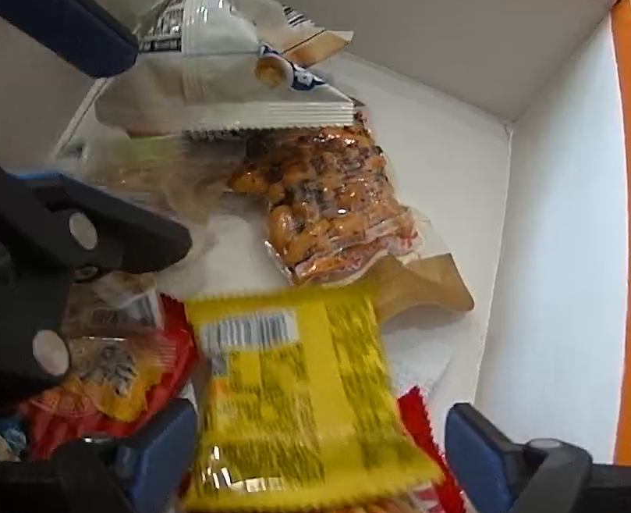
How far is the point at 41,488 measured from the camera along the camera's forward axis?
0.075 metres

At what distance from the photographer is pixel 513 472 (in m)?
0.094

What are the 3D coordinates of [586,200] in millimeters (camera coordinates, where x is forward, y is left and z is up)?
(201, -101, 22)

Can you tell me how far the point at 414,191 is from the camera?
27.5cm

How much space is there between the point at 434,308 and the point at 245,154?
10.4cm

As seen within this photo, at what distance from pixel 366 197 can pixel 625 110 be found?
11.0cm

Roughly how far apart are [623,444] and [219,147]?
0.180m

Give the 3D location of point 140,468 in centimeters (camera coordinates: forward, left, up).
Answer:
(9.7, 3.1, -3.8)

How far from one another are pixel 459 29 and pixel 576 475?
23.6cm

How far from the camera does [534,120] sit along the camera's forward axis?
276mm

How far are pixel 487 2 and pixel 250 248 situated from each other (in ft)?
0.516

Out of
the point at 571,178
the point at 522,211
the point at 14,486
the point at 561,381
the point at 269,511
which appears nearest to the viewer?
the point at 14,486

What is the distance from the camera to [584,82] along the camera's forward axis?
0.229 metres

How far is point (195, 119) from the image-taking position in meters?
0.208

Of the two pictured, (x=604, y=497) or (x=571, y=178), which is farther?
(x=571, y=178)

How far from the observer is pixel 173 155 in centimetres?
22.3

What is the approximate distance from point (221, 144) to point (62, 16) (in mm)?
104

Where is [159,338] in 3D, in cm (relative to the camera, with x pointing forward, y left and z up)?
(18.6, 5.1, -2.7)

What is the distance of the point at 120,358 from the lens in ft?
0.596

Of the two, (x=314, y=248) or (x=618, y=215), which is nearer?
(x=618, y=215)

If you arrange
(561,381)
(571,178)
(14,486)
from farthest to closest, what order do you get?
(571,178) → (561,381) → (14,486)

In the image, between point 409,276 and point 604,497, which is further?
point 409,276

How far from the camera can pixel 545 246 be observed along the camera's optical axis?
8.84 inches
